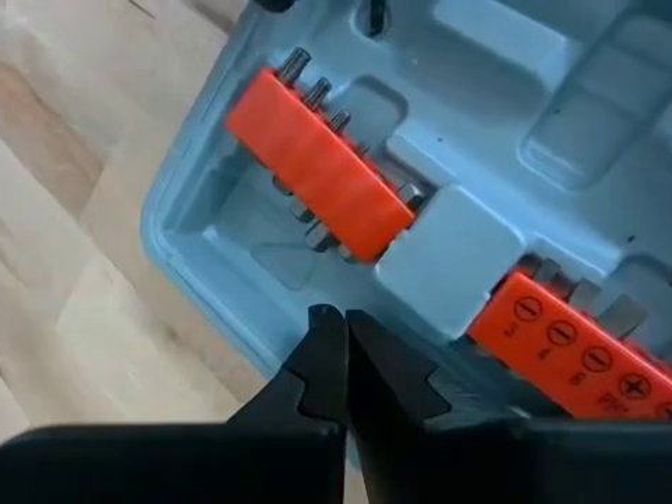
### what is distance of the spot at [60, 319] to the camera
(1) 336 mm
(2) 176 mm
(2)

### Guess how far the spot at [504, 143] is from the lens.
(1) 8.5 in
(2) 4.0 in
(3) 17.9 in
(2)

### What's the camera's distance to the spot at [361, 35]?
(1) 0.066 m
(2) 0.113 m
(2)

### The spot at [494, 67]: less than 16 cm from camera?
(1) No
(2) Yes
(2)

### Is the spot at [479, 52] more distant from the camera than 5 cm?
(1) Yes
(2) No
(1)

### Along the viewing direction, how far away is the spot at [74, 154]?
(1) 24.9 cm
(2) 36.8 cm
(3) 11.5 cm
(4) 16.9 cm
(4)

